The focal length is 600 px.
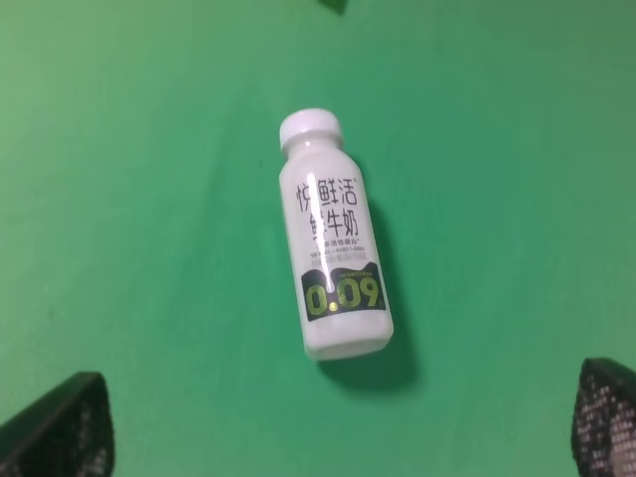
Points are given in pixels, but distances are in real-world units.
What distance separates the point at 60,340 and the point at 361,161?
0.736 feet

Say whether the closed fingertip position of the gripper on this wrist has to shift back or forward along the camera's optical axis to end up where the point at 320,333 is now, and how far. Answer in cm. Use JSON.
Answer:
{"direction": "forward", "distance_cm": 20.2}

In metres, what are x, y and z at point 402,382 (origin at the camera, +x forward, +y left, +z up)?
(0.362, -0.050, -0.084)

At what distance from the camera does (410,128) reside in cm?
43.0

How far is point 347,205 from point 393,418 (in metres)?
0.127

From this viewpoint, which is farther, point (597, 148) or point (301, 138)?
point (597, 148)

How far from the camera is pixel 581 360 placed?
0.368 meters

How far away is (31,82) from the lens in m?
0.439

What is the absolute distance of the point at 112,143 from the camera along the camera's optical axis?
0.422m

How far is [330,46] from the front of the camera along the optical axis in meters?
0.455

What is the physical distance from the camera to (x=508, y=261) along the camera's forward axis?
0.392m

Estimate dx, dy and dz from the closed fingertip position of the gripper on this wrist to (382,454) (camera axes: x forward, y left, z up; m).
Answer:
(0.226, -0.033, -0.092)

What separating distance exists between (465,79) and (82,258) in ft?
0.966

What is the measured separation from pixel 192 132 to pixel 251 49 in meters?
0.082

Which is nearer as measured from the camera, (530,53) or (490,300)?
(490,300)

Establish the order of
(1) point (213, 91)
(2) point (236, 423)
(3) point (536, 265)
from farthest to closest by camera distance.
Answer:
(1) point (213, 91)
(3) point (536, 265)
(2) point (236, 423)

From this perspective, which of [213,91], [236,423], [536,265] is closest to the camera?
[236,423]

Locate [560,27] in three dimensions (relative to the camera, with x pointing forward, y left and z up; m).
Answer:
(0.464, -0.183, 0.162)

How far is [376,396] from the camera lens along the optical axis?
0.359 meters

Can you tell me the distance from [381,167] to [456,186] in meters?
0.053

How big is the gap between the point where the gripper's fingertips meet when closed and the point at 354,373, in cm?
24.9

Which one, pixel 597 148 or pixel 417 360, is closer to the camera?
pixel 417 360

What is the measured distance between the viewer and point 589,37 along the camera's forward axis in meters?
0.461

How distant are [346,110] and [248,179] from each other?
3.44 inches

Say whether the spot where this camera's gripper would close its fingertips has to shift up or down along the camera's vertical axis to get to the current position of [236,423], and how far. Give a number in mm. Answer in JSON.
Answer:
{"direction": "down", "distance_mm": 76}

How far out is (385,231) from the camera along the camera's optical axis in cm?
39.9

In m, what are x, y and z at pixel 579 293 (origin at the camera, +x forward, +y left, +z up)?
(0.384, -0.164, -0.033)
